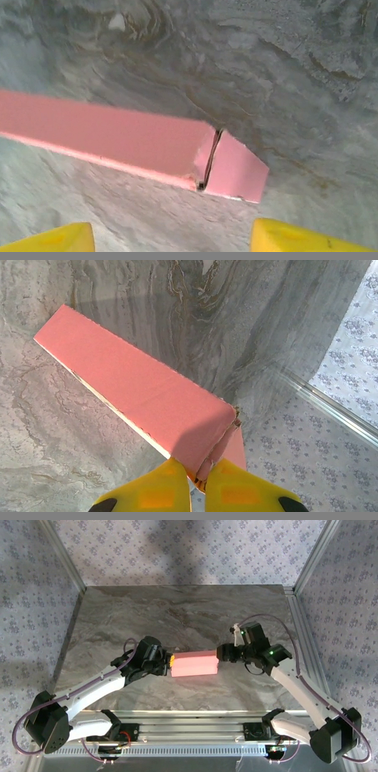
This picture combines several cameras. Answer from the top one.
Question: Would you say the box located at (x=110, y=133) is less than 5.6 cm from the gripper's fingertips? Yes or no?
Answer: no

